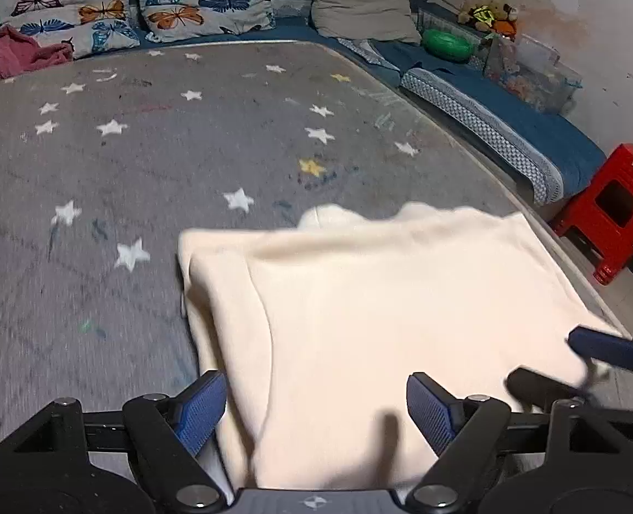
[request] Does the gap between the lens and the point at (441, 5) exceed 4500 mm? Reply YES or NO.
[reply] NO
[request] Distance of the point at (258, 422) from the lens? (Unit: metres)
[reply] 0.154 m
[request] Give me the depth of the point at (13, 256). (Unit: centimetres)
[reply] 21.6 cm
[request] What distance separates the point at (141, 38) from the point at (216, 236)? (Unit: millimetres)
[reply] 1581 mm
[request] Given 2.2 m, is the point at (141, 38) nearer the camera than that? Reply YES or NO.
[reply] YES
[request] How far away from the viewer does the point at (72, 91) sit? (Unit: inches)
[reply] 14.8 in
